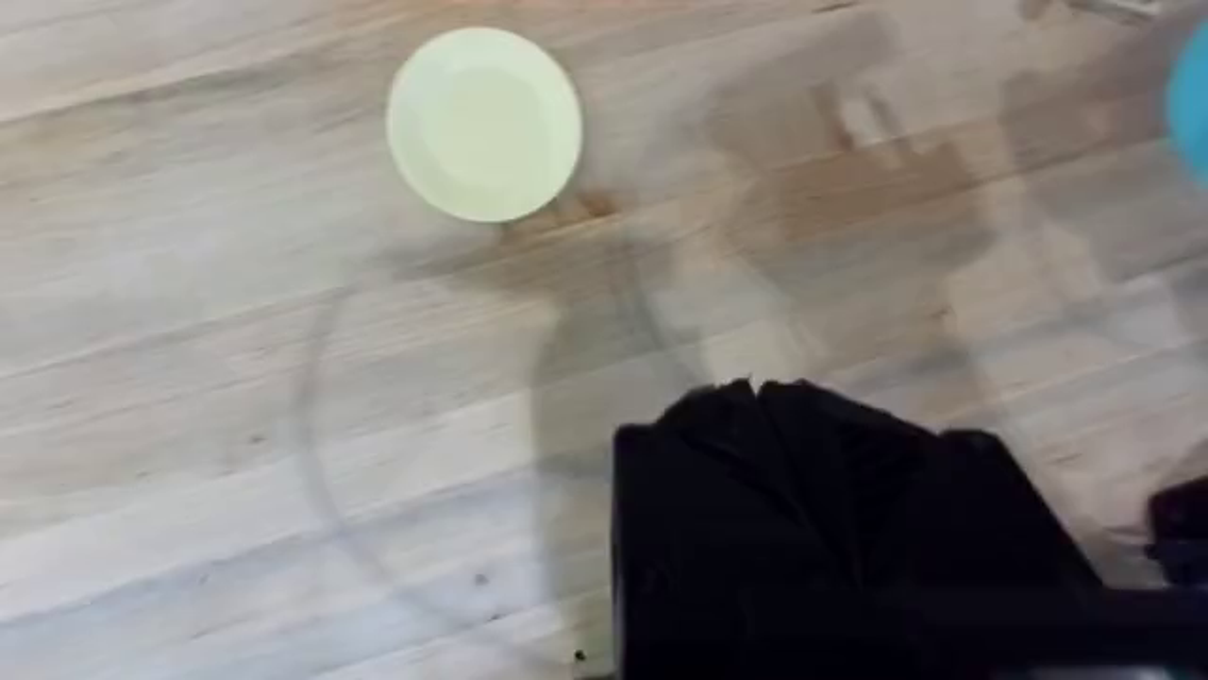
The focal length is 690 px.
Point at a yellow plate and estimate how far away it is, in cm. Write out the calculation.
Pixel: (487, 123)
Opposite edges: (386, 108), (581, 141)
Span in pixels = √((581 − 386)² + (141 − 108)²) = 198 px
Actual span ≈ 11.8 cm
Distance = focal length × actual span ÷ span in pixels = 690 × 11.8 ÷ 198 = 41.1 cm
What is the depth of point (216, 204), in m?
0.404
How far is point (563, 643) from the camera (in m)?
0.447
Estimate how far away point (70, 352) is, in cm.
40.0
